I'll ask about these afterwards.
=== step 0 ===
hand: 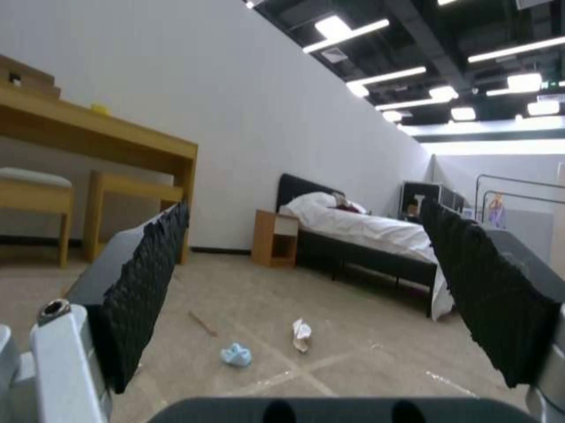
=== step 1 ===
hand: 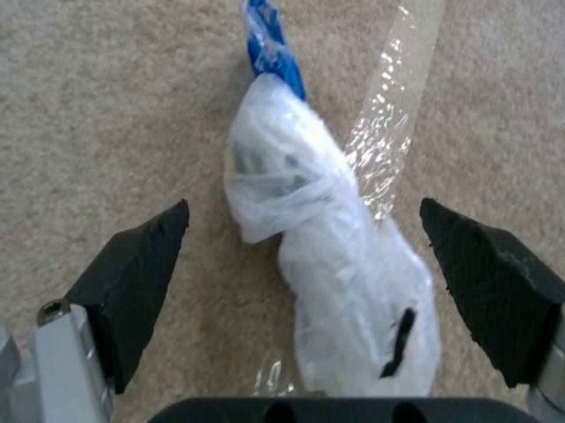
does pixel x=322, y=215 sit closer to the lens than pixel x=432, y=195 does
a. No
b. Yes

b

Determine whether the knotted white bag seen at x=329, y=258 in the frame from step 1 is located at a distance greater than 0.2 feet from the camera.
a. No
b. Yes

b

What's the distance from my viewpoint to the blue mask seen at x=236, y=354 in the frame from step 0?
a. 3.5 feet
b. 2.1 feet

a

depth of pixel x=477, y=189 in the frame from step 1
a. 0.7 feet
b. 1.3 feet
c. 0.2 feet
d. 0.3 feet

a

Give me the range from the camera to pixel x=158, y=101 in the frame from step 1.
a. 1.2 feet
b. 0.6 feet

b

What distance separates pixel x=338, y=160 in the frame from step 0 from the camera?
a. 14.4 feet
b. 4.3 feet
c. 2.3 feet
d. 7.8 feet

a

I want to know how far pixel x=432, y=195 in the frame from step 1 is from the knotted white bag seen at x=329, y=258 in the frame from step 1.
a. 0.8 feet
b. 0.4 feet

b

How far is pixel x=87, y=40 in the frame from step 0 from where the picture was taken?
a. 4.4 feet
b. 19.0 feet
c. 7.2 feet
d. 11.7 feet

c

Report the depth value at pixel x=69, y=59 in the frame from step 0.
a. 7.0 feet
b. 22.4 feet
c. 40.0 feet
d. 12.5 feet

a

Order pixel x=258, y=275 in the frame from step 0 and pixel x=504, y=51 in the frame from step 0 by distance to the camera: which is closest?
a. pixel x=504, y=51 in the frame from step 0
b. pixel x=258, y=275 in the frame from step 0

b

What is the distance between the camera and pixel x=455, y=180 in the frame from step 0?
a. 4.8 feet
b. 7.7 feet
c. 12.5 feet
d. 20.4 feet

d

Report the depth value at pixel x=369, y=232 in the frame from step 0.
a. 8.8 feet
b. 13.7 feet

a

